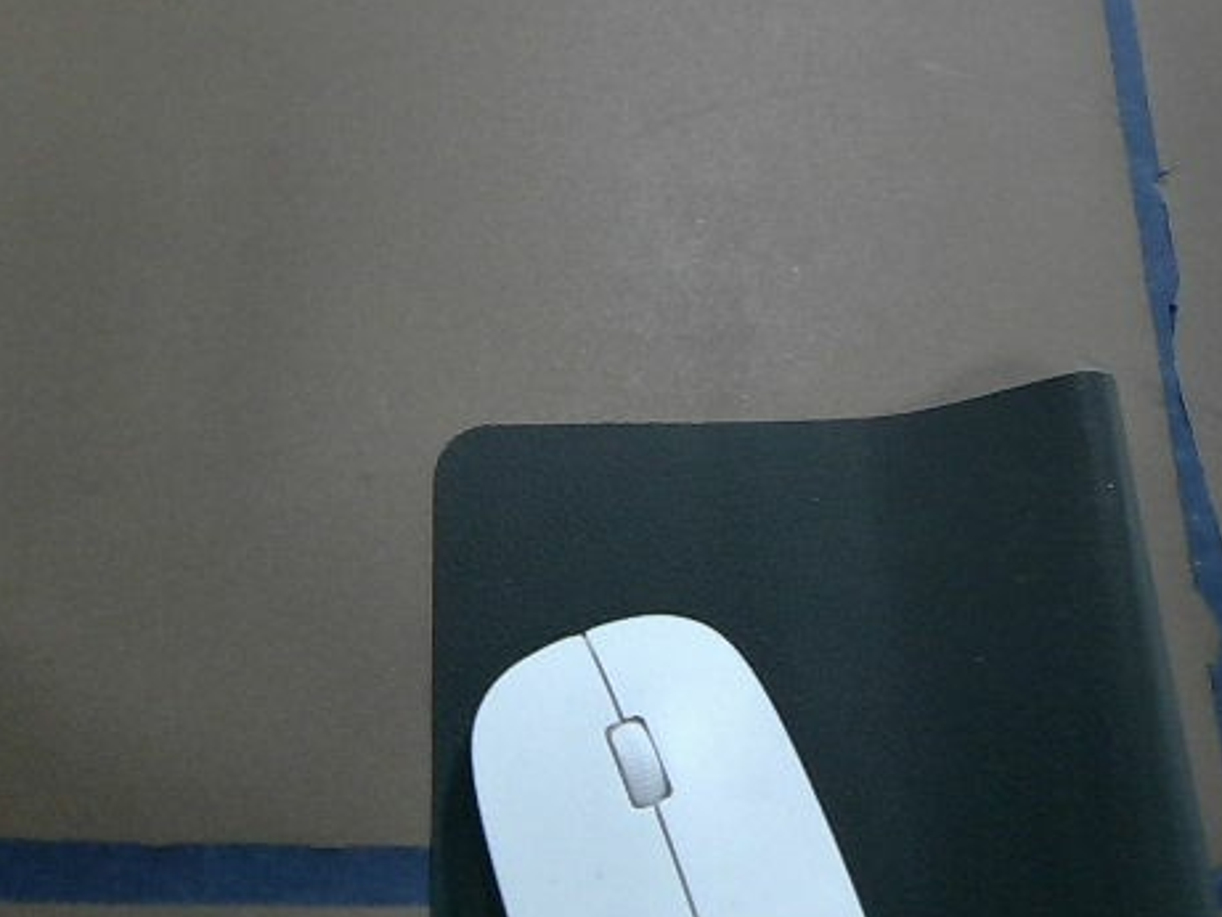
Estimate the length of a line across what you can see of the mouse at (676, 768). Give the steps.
True size ~ 5.9 cm
Edges: (473, 768), (804, 768)
Size in the image = 804 - 473 = 331 px
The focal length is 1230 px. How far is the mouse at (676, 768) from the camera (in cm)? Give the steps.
Distance = focal length * true size / size in the image = 1230 * 5.9 / 331 = 21.9 cm
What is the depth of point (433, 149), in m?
0.297
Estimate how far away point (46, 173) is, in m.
0.272
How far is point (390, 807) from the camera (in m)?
0.229
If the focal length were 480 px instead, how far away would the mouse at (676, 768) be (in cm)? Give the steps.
Distance = focal length * true size / size in the image = 480 * 5.9 / 331 = 8.6 cm
